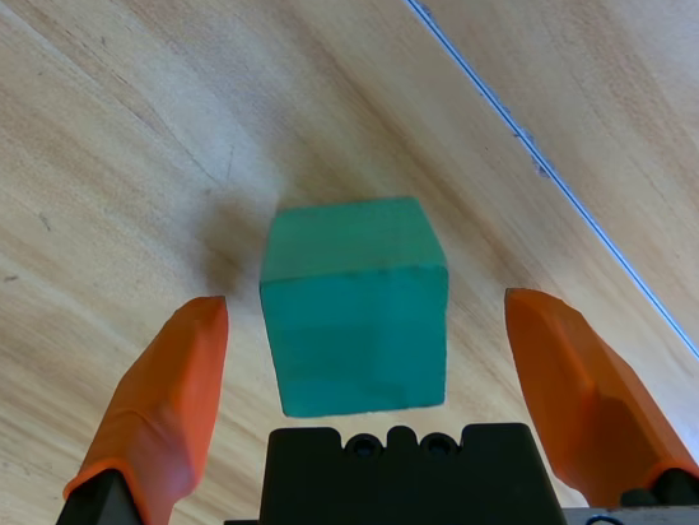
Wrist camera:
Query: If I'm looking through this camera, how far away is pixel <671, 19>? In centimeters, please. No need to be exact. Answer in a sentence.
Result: The distance from the camera to pixel <671, 19> is 12 cm.
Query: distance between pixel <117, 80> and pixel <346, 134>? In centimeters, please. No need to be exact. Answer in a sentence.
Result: The direct distance between pixel <117, 80> and pixel <346, 134> works out to 6 cm.
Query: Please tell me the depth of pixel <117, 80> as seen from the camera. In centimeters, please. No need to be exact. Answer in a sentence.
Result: The image puts pixel <117, 80> at a depth of 12 cm.
